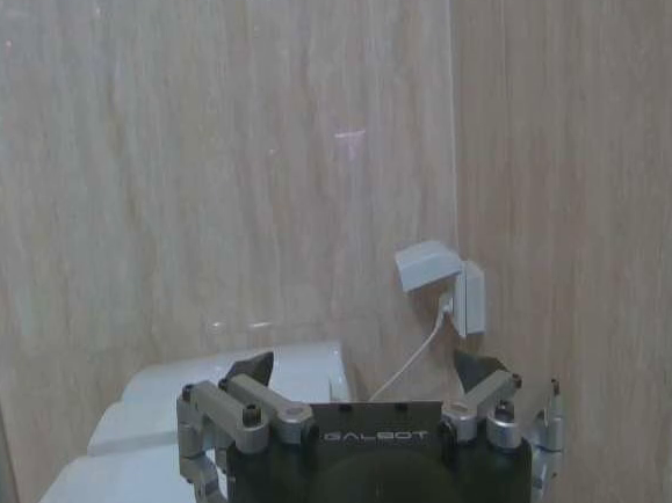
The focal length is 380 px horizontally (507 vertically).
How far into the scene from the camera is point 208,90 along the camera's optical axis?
78.9 centimetres

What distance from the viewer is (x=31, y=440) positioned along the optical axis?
0.903 meters

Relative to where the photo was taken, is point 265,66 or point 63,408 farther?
point 63,408

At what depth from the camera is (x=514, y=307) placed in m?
0.582

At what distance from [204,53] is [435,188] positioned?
1.731ft

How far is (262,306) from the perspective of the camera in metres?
0.856

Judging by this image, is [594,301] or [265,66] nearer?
[594,301]

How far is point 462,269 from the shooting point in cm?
70.0

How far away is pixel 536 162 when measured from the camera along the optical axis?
0.495 metres

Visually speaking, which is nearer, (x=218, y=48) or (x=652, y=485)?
(x=652, y=485)

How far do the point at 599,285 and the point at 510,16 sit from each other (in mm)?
321

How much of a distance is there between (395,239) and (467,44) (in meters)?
0.326

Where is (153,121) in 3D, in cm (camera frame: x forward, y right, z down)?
(79.9, -37.8, -20.4)

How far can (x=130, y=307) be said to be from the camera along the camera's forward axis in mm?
858

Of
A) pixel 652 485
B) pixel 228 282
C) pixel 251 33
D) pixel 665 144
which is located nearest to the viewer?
pixel 665 144

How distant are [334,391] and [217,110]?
1.619 ft

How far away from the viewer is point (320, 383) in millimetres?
618

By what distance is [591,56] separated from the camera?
37.9cm

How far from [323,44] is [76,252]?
2.071 ft

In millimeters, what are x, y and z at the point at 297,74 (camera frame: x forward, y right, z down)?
(784, -78, -275)

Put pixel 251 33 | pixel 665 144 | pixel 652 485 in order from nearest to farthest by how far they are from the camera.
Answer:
1. pixel 665 144
2. pixel 652 485
3. pixel 251 33

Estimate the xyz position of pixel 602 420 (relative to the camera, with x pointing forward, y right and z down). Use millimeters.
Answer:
(396, 290, 137)

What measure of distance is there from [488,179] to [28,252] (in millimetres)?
959
